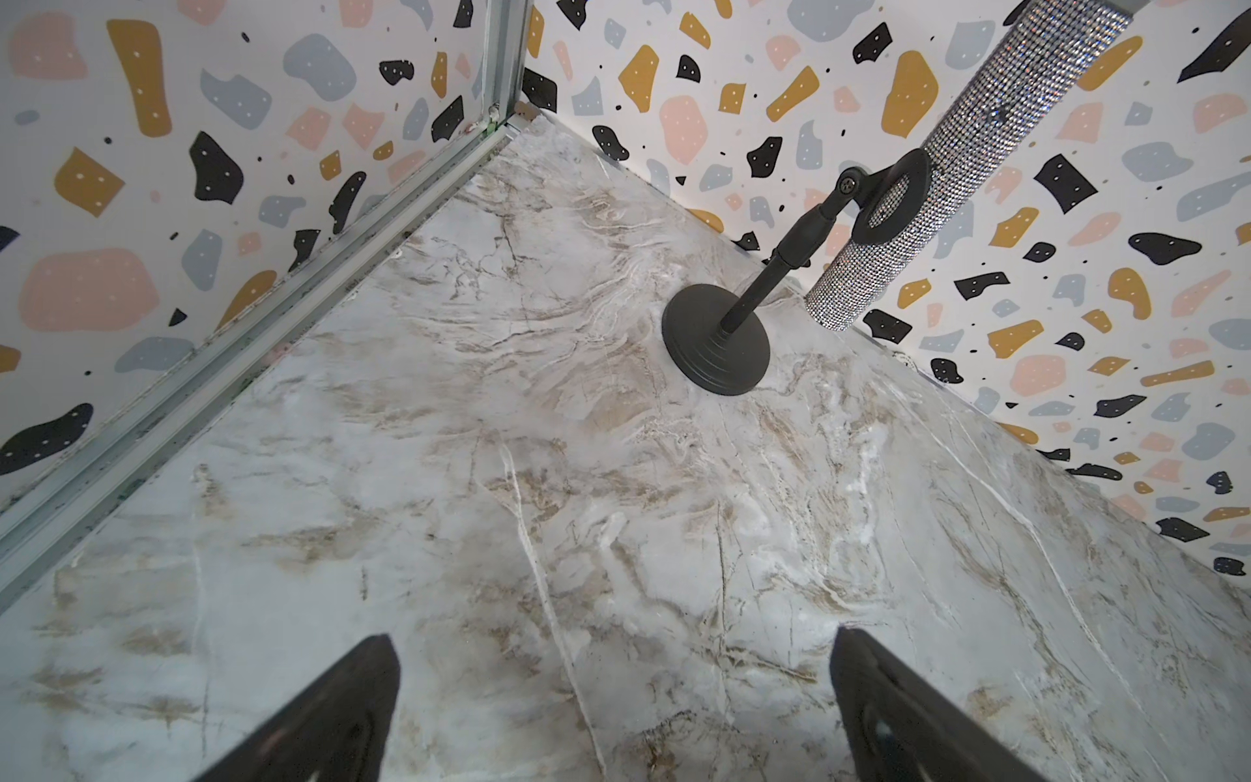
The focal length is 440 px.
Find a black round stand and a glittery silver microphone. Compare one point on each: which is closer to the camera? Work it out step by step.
Black round stand: pixel (723, 362), depth ≈ 41.0 cm
Glittery silver microphone: pixel (1062, 34), depth ≈ 19.4 cm
Comparison: 19.4 < 41.0
Closer to the camera: glittery silver microphone
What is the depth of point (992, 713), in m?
0.375
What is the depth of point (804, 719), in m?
0.318
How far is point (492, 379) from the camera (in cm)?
34.1
